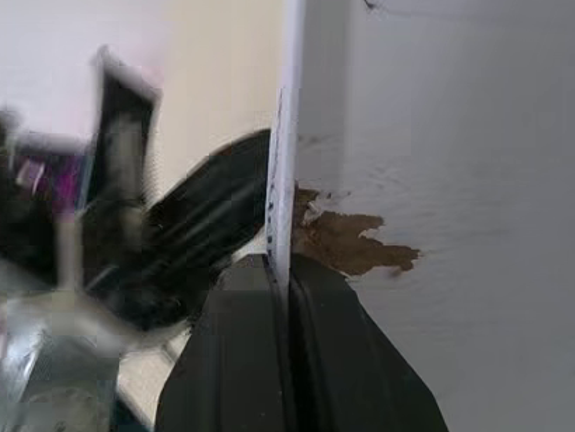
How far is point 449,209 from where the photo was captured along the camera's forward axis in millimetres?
123

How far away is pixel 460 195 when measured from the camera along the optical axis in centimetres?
12.4

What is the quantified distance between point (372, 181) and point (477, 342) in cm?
4.2

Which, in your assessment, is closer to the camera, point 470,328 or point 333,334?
point 333,334

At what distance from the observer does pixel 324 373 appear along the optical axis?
0.216 feet

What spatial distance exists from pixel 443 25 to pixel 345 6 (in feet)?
0.07

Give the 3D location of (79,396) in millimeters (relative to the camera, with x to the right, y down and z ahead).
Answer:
(-98, 85, 251)

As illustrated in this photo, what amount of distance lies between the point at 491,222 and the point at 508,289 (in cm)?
1.5

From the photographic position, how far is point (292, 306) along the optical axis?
78 mm

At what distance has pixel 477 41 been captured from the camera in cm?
13.2

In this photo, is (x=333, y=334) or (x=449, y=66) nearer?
(x=333, y=334)

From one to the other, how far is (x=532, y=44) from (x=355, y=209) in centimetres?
6.1

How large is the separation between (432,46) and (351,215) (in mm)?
42

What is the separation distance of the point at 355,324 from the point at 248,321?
14mm

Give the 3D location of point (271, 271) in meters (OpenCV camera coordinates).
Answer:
(-0.003, 0.009, 0.087)

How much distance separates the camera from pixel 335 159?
117mm

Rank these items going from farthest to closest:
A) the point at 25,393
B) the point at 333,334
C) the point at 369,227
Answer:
1. the point at 25,393
2. the point at 369,227
3. the point at 333,334

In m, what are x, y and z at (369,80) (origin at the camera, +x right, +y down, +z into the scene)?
(0.017, -0.029, 0.120)

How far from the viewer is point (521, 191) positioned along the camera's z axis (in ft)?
0.42

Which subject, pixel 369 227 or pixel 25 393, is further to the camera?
pixel 25 393

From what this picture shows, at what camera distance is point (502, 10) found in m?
0.14

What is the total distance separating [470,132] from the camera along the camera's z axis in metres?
0.13

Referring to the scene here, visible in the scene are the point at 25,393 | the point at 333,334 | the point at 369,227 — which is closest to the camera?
the point at 333,334
